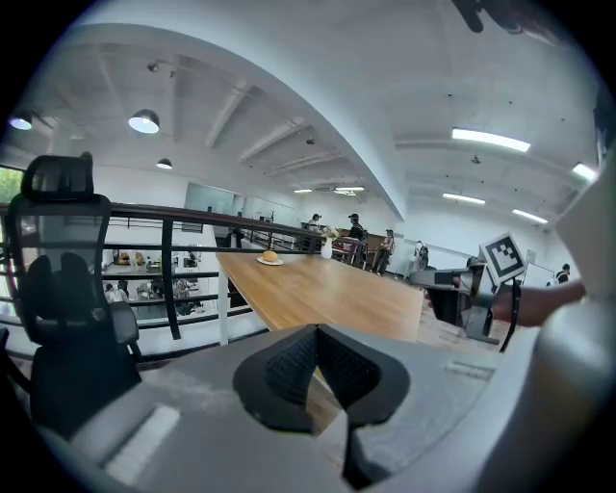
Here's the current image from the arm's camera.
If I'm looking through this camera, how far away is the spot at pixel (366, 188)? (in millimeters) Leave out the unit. 4741
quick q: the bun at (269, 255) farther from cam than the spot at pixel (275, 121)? No.
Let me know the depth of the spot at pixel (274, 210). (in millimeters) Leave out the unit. 6476
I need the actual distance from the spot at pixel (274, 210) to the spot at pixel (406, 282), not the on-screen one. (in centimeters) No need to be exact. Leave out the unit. 608
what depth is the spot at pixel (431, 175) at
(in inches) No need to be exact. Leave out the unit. 126
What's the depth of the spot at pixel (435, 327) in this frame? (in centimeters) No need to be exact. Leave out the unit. 169
